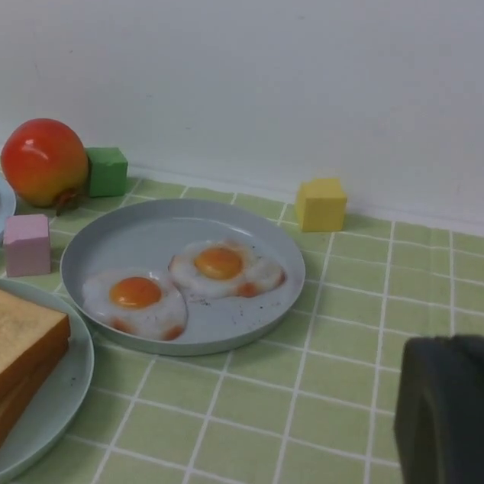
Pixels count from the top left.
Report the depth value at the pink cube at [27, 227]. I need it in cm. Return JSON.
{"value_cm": 55.3}
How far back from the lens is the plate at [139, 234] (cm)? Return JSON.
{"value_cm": 59.5}
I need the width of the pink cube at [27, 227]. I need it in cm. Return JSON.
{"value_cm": 3.5}
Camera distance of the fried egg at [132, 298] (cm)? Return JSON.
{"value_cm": 51.2}
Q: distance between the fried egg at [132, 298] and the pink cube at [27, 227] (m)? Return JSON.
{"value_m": 0.109}
